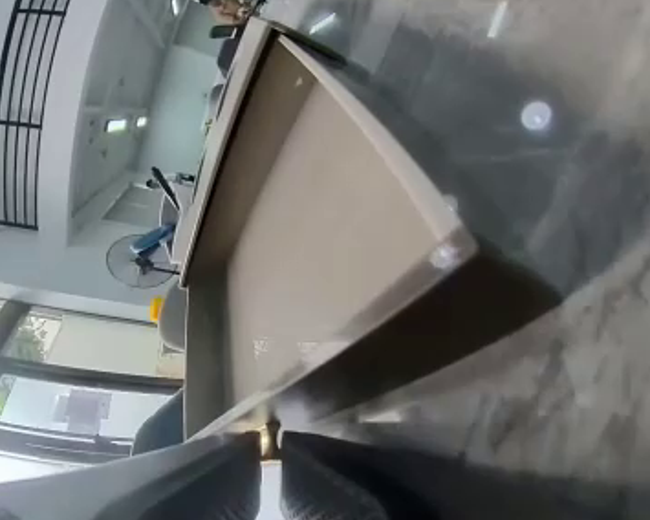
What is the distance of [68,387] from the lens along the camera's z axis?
5.785ft

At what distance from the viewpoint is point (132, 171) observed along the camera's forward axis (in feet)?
19.992

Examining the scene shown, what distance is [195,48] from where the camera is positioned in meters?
5.425

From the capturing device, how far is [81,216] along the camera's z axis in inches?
149.20

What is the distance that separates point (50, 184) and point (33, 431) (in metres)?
3.118

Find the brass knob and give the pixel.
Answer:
(268, 436)

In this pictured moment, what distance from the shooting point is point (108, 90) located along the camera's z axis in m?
3.385

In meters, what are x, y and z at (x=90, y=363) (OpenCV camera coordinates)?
(-2.438, 1.034, 2.130)

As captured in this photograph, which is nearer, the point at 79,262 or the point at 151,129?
the point at 79,262

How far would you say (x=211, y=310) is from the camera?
265mm

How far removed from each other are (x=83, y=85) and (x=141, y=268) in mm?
2455

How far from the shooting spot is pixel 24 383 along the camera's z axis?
4.917 ft

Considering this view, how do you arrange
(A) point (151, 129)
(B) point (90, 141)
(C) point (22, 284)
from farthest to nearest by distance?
(A) point (151, 129)
(B) point (90, 141)
(C) point (22, 284)

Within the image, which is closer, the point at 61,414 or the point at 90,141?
the point at 61,414

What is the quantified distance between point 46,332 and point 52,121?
8.646ft

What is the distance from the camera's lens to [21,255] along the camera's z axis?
239.2 centimetres

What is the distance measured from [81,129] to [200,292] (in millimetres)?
4373

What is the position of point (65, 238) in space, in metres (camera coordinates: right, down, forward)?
(-3.692, -0.439, 2.971)
